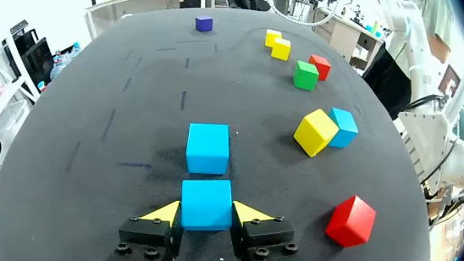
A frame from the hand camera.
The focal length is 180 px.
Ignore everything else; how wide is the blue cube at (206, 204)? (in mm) It measures about 30 mm.
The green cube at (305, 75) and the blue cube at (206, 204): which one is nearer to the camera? the blue cube
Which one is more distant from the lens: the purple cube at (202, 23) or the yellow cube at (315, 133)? The purple cube is the more distant one.
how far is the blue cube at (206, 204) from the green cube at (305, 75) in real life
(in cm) About 21.4 cm.
